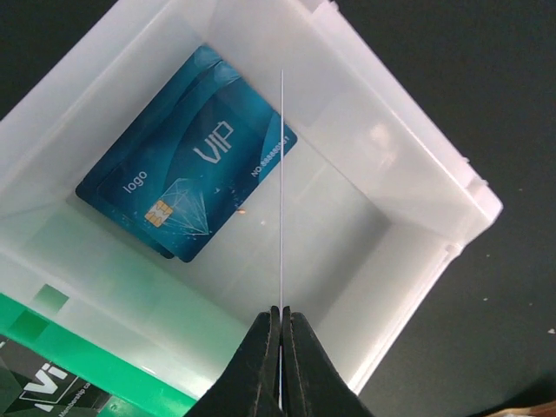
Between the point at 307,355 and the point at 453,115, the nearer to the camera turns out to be the point at 307,355.
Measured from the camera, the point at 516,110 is 232 mm away.
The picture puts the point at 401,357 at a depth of 227 mm.
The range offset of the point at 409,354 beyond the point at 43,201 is 109 mm.
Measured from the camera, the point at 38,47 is 147 mm away.
